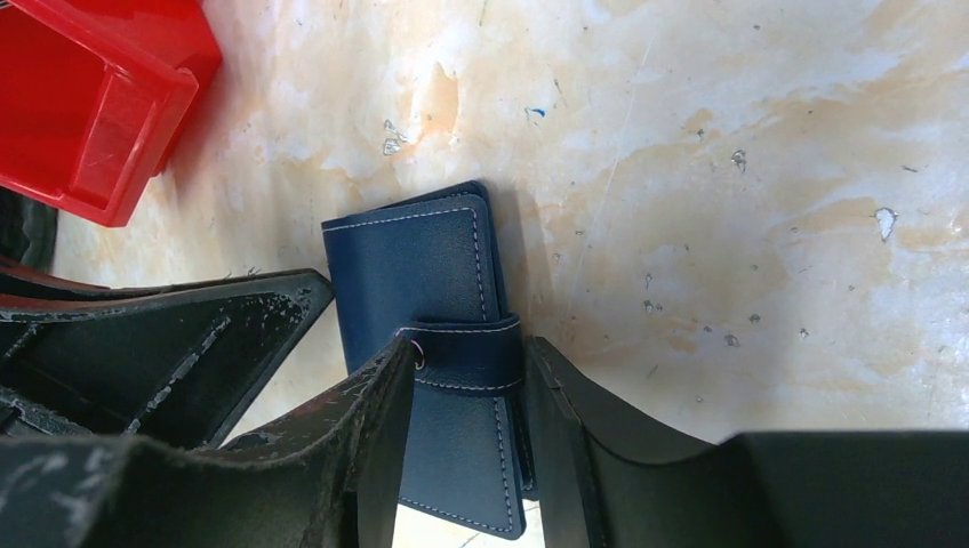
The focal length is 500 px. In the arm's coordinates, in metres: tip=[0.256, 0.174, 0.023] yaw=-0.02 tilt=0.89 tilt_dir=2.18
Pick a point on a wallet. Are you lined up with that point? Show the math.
Wallet: pixel (411, 250)
Where the gripper would land if it went straight down: (471, 345)
Gap right in the picture ≈ -0.026 m
Gap up in the picture ≈ 0.026 m
Picture right, in the arm's axes = (cos(yaw), sin(yaw)) = (cos(-0.02), sin(-0.02)) = (1.000, -0.020)
Picture up, in the arm's axes = (-sin(yaw), cos(yaw)) = (0.020, 1.000)
Move = gap right × picture right + gap up × picture up = -0.026 × (1.000, -0.020) + 0.026 × (0.020, 1.000) = (-0.025, 0.027) m
Goal = tip + move = (0.256, 0.174) + (-0.025, 0.027) = (0.231, 0.201) m
Length of the move = √((-0.025)² + 0.027²) = 0.037 m
Lined up (within 0.02 m)? 0.037 ≥ 0.02, so no
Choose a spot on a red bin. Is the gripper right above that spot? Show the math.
Red bin: pixel (109, 62)
Where the gripper would land if it went straight down: (471, 345)
Gap right in the picture ≈ -0.141 m
Gap up in the picture ≈ 0.091 m
Picture right, in the arm's axes = (cos(yaw), sin(yaw)) = (cos(-0.02), sin(-0.02)) = (1.000, -0.020)
Picture up, in the arm's axes = (-sin(yaw), cos(yaw)) = (0.020, 1.000)
Move = gap right × picture right + gap up × picture up = -0.141 × (1.000, -0.020) + 0.091 × (0.020, 1.000) = (-0.139, 0.094) m
Goal = tip + move = (0.256, 0.174) + (-0.139, 0.094) = (0.117, 0.268) m
Length of the move = √((-0.139)² + 0.094²) = 0.168 m
Lined up (within 0.02 m)? 0.168 ≥ 0.02, so no
